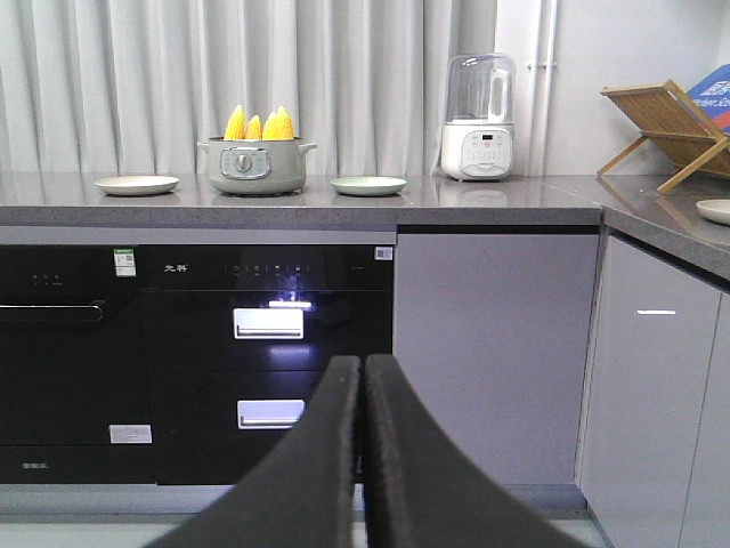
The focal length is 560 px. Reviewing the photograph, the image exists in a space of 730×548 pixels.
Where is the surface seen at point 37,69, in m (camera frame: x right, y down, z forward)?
(-1.022, -0.588, 1.783)

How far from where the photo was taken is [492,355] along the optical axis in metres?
1.346

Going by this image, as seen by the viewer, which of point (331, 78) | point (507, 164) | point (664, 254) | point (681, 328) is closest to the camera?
point (681, 328)

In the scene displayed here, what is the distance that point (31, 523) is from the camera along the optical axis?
144.7 cm

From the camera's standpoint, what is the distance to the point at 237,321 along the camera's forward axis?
1.323 meters

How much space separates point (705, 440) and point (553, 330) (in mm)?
457

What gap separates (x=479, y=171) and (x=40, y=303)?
1.180m

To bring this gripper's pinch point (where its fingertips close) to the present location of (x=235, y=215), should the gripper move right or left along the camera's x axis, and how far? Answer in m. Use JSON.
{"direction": "left", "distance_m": 0.282}

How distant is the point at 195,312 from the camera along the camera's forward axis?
1.315 meters

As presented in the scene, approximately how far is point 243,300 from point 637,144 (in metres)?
1.305

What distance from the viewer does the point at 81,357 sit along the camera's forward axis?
4.382ft

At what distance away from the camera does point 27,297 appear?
1.297 m

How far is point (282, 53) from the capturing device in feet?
5.730

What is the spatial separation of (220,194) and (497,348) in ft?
2.525

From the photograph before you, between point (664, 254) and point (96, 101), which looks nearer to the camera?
point (664, 254)

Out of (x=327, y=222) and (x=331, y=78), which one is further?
(x=331, y=78)

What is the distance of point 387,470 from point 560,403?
4.681ft

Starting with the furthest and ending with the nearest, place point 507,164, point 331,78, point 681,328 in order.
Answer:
1. point 331,78
2. point 507,164
3. point 681,328

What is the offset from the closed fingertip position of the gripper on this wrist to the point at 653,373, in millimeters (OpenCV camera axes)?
(533, 186, 936)

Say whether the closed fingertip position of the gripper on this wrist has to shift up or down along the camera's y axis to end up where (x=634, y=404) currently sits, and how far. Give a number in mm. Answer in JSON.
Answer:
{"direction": "down", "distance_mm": 262}

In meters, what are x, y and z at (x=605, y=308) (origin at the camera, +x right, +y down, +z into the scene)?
(0.530, 0.115, 1.256)

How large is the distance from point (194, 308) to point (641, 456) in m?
0.986

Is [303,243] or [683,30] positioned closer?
[303,243]

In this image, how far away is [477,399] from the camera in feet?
4.522

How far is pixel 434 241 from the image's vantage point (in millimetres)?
1269

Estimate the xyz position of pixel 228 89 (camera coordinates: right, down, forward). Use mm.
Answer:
(-429, -530, 1800)

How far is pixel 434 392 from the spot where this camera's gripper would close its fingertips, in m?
1.299
